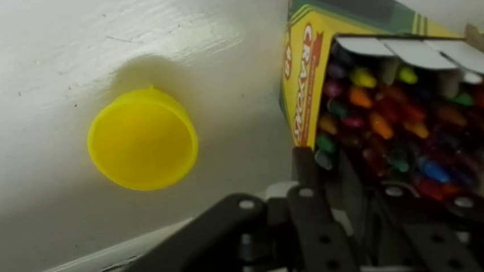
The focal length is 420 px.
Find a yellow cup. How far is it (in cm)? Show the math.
Position in the image: (142, 136)
Opposite edges: (104, 174), (184, 110)
Apparent span = √((184 − 104)² + (174 − 110)²) = 102 px
Physical span ≈ 6.1 cm
Depth = focal length × physical span ÷ apparent span = 420 × 6.1 ÷ 102 = 25.1 cm
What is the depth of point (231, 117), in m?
0.274
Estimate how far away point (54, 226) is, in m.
0.298
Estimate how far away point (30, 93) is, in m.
0.249
